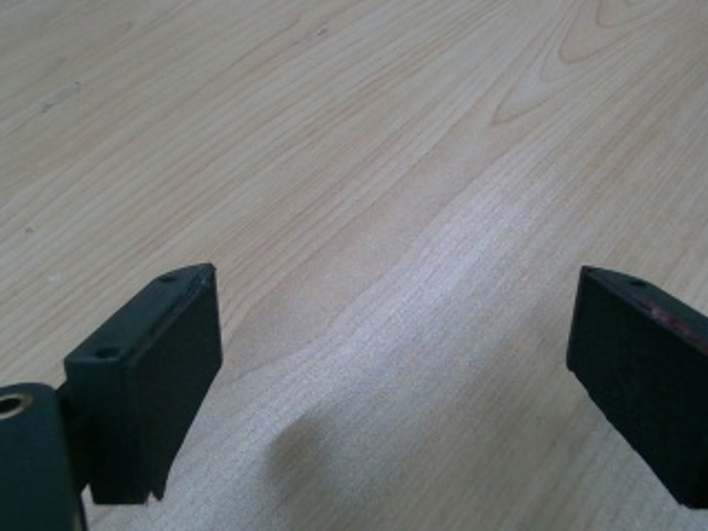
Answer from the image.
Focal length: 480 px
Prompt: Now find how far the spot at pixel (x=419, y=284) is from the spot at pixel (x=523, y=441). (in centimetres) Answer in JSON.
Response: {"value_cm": 4.9}

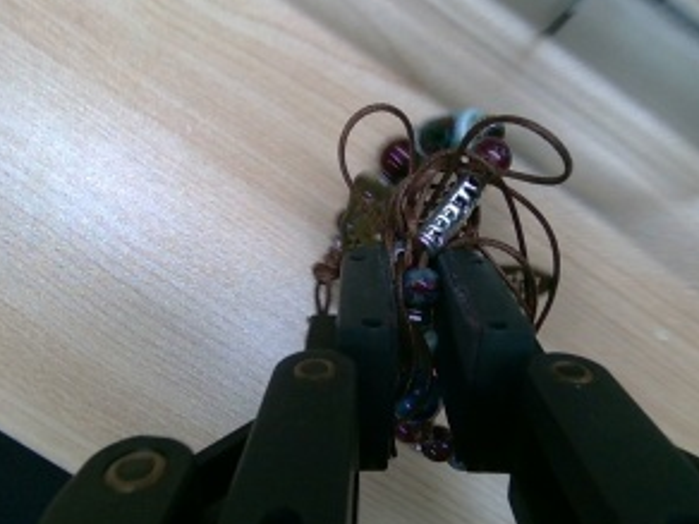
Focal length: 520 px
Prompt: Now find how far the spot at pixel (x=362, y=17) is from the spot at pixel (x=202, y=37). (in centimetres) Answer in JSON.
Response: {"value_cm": 3.9}

